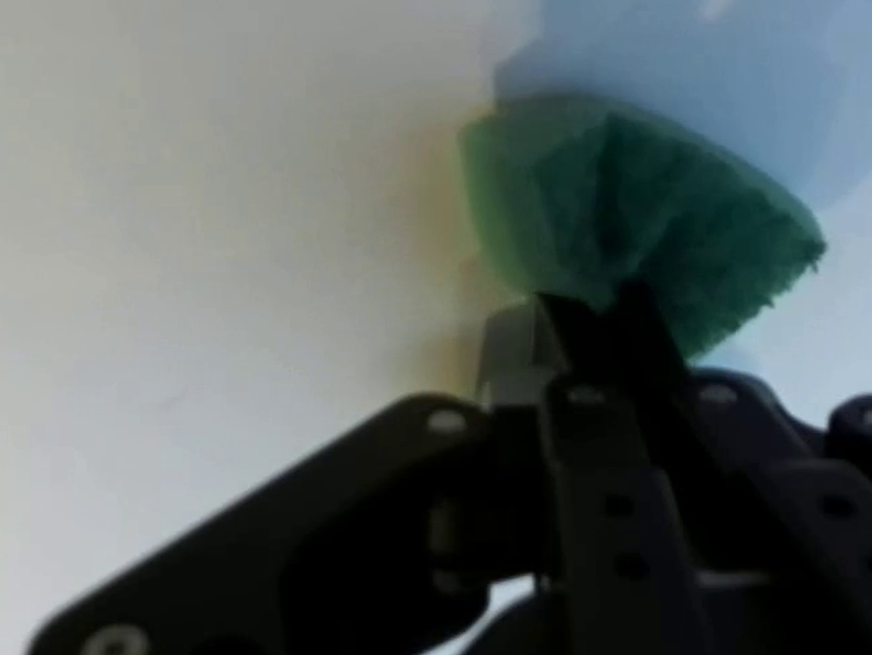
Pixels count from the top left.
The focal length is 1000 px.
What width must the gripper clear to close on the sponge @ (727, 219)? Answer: 0.032 metres
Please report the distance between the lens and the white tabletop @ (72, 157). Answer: 0.163 metres
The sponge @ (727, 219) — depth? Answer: 0.159 metres
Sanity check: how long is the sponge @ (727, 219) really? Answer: 0.059 metres
